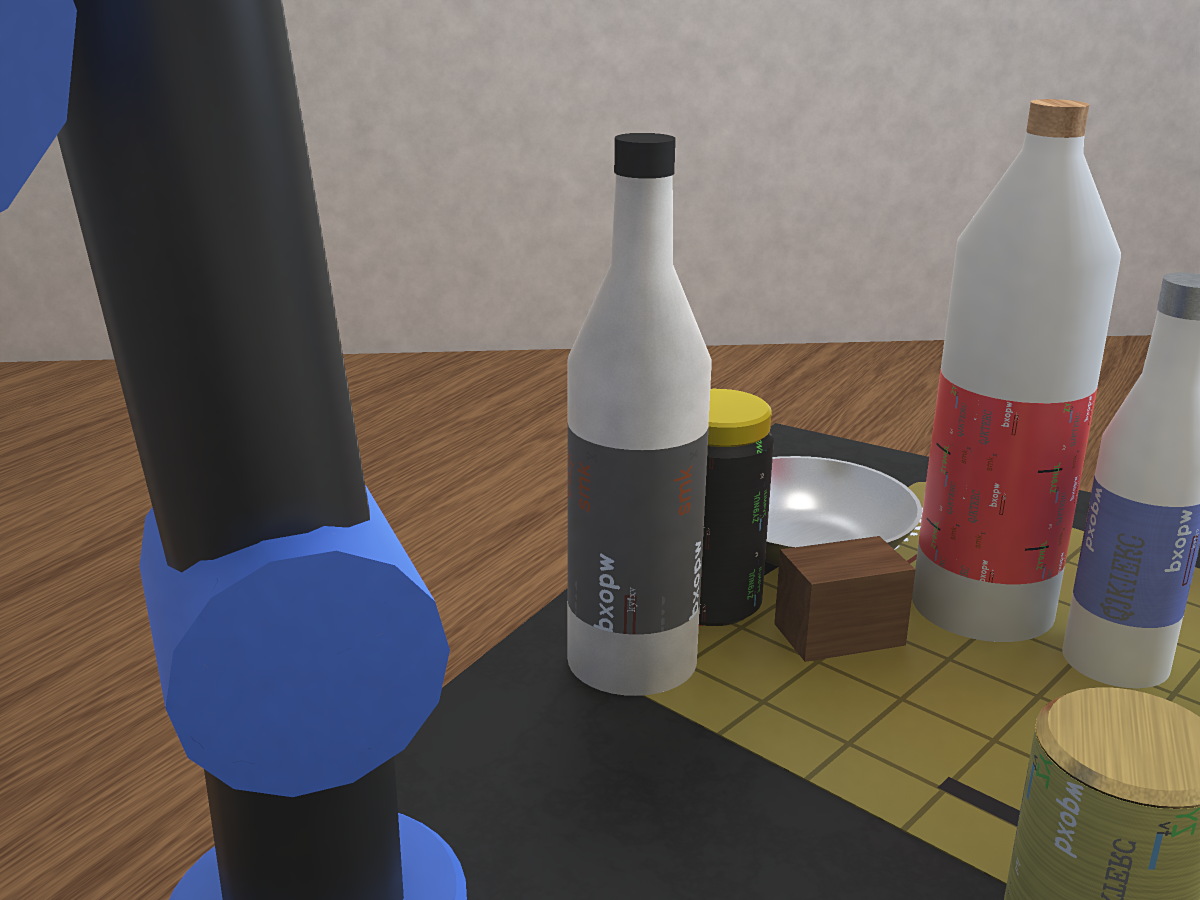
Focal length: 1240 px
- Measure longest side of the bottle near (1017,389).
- Around 0.315m.
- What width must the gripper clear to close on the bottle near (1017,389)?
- Around 0.085m.
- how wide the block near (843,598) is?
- Around 0.081m.
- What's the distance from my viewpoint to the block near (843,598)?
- Around 0.719m.
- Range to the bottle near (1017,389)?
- Around 0.689m.
